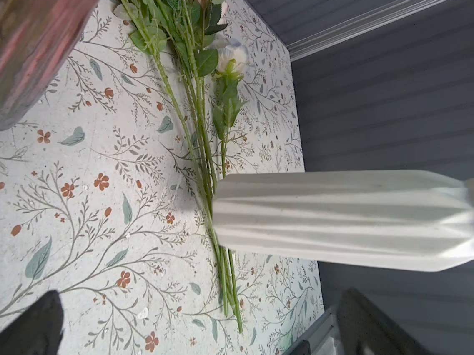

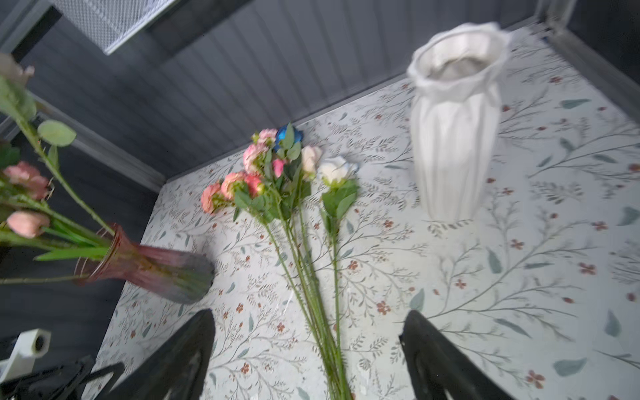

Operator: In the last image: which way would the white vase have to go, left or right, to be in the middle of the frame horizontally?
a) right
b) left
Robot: b)
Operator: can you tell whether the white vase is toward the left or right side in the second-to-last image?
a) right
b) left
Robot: a)
